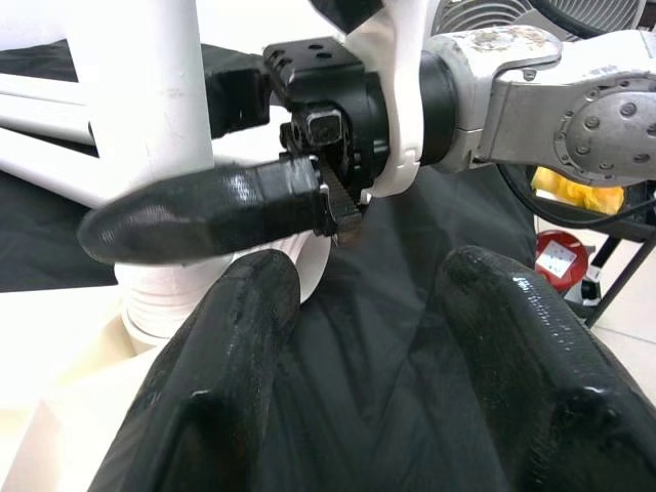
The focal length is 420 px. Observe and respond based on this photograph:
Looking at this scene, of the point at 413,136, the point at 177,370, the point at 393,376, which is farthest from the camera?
the point at 393,376

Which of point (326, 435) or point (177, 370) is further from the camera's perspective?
point (326, 435)

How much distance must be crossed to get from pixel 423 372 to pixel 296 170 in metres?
0.139

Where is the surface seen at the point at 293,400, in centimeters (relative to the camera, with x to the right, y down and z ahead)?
(-1.7, 7.5, 19.9)

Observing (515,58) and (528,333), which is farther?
(515,58)

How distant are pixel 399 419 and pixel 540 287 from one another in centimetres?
14.5

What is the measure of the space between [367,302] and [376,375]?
0.047 m

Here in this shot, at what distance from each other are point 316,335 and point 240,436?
16.5cm

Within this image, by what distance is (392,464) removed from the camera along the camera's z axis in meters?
0.181

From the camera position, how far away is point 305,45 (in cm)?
14.8

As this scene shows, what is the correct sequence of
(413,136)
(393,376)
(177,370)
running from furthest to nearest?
(393,376) → (413,136) → (177,370)

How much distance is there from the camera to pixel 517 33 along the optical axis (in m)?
0.165

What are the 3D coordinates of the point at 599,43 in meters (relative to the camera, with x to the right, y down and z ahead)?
(0.107, -0.080, 0.165)

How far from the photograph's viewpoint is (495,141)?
16.9 centimetres

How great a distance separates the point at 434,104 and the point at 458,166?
0.034 metres

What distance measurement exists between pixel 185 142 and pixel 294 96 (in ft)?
0.121

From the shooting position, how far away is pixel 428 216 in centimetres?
30.6

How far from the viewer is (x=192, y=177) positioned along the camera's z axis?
4.61 inches

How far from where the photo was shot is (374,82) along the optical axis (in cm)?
14.1

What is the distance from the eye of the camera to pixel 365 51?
5.46 inches

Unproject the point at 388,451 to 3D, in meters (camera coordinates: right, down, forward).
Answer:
(0.027, 0.092, 0.185)

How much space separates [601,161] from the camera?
0.168 meters

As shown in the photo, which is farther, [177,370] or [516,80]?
[516,80]
